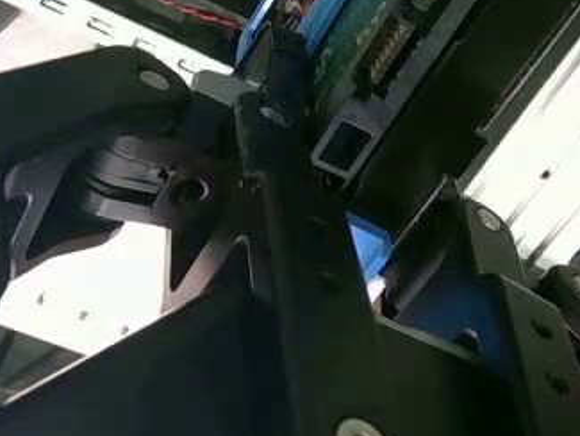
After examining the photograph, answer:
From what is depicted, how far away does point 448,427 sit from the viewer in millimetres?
81

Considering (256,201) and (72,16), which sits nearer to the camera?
(256,201)

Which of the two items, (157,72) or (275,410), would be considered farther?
(157,72)

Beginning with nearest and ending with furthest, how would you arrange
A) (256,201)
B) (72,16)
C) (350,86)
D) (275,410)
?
(275,410)
(256,201)
(350,86)
(72,16)

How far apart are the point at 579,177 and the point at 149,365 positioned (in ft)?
1.797

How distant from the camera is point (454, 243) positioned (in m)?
0.120

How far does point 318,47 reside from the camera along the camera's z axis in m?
0.149

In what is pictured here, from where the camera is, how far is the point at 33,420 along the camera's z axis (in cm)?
6.2

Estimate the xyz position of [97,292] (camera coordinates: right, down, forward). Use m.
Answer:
(-0.171, 0.065, 0.642)

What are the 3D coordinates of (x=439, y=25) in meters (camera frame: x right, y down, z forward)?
(0.024, -0.031, 0.112)

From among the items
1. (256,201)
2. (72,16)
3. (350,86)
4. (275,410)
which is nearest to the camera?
(275,410)

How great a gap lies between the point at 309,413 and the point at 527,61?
7.4 centimetres

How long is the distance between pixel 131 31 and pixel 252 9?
6.6 centimetres

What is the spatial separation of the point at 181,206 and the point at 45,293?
57.5cm

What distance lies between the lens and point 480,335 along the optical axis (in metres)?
0.099

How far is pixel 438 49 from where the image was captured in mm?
114

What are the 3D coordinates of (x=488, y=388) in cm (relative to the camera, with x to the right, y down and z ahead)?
(2.5, 2.1, 9.0)

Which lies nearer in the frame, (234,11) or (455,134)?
(455,134)

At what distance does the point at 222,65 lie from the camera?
1.060 feet

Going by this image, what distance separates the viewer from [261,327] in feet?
0.254

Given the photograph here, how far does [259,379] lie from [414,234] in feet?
0.207

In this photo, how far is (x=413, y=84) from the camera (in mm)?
117
